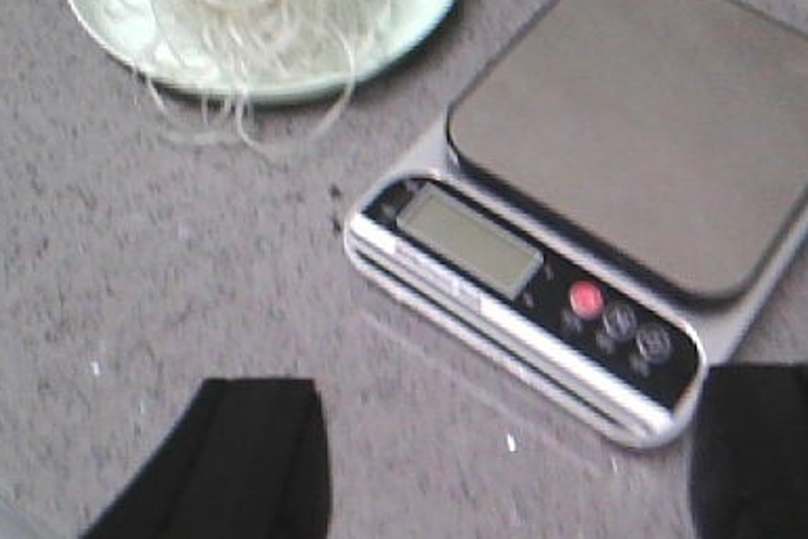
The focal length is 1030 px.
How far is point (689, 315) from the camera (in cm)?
38.0
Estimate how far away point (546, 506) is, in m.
0.359
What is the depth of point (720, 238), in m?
0.385
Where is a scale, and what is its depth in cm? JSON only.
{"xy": [603, 210], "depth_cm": 38.8}
